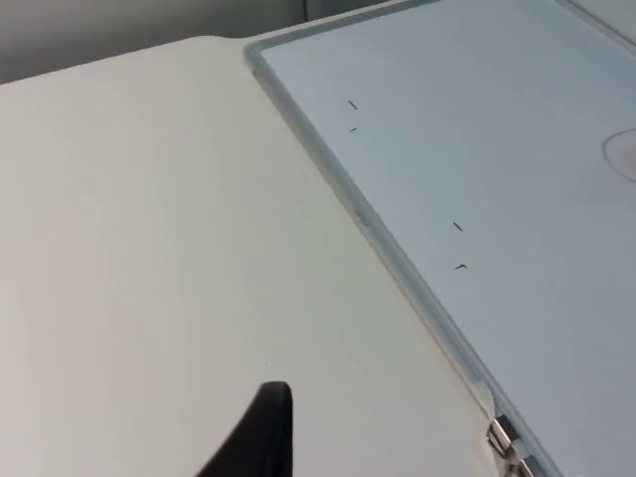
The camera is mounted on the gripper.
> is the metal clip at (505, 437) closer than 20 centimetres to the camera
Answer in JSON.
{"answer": false}
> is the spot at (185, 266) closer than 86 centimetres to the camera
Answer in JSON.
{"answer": true}
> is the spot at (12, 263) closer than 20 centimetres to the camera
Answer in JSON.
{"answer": false}
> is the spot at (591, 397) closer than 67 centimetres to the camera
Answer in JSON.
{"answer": true}
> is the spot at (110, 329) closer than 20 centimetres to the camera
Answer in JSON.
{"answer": false}
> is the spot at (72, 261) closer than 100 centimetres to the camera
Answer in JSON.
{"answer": true}
